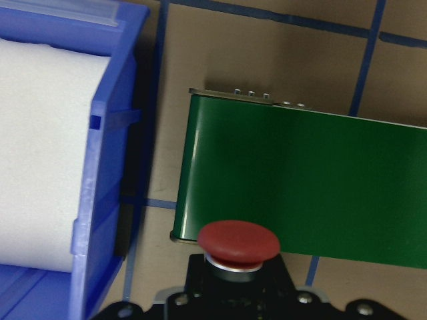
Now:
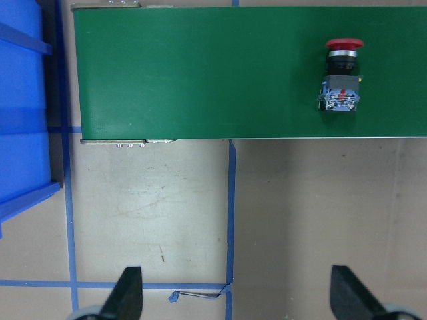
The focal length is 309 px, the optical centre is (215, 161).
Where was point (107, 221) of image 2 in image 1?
hidden
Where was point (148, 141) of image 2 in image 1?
hidden
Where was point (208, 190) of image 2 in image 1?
hidden
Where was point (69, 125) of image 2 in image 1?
[144, 197]
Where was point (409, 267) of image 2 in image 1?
out of view
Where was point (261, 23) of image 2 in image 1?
[402, 142]
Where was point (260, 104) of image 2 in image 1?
[380, 227]
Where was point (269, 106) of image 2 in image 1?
[389, 230]
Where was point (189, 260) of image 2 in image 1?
out of view
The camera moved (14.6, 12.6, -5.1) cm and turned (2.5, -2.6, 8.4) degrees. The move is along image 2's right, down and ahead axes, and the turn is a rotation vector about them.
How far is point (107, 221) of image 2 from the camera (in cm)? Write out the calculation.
Same point in image 1: hidden, so can't triangulate
Depth by eye: about 46.5 cm
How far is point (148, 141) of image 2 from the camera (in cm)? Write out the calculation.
Same point in image 1: hidden, so can't triangulate
Depth by eye: about 37.7 cm
